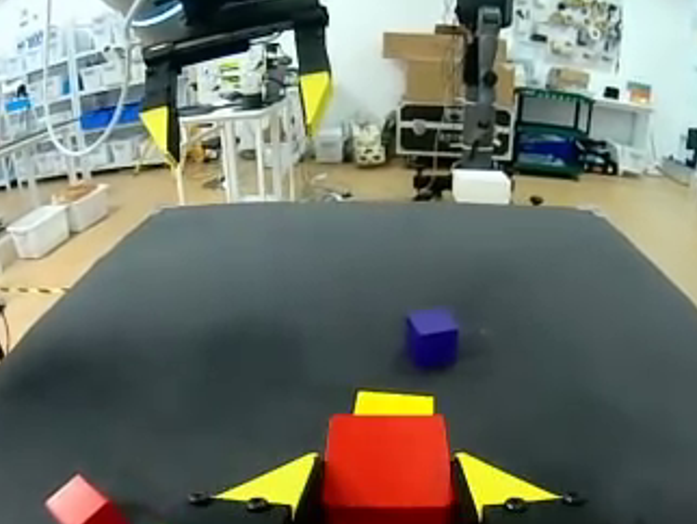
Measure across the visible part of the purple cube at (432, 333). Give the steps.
Physical size ≈ 4.3 cm
Endpoints: (432, 310), (432, 369)
Size in the image = 369 − 310 = 59 px
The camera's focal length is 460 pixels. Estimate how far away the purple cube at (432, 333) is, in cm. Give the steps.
Distance from the camera = focal length × physical size ÷ size in the image = 460 × 4.3 ÷ 59 = 33.5 cm
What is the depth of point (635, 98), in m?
3.941
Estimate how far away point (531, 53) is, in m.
3.810
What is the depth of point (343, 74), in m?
3.837
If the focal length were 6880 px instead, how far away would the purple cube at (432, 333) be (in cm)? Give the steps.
Distance from the camera = focal length × physical size ÷ size in the image = 6880 × 4.3 ÷ 59 = 501.4 cm
